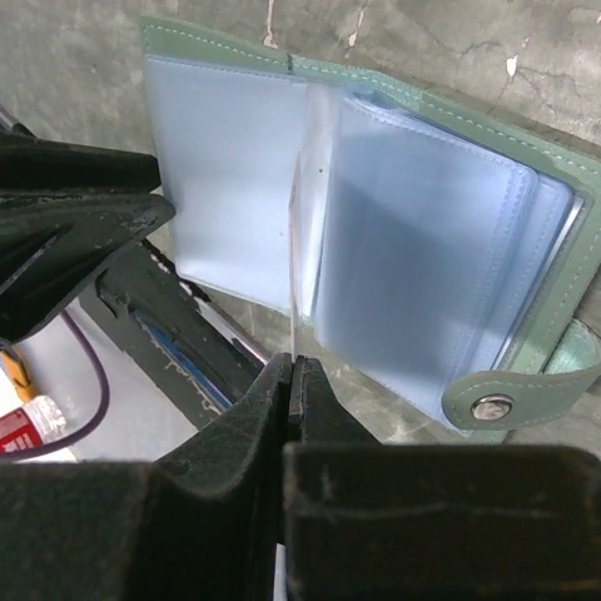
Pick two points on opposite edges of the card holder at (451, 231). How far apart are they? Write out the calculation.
Actual size ≈ 14.4 cm
Opposite edges: (158, 148), (572, 314)
Size in pixels = √((572 − 158)² + (314 − 148)²) = 446 px
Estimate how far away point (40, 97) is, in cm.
33.2
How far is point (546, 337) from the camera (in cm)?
14.6
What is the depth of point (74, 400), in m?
0.628
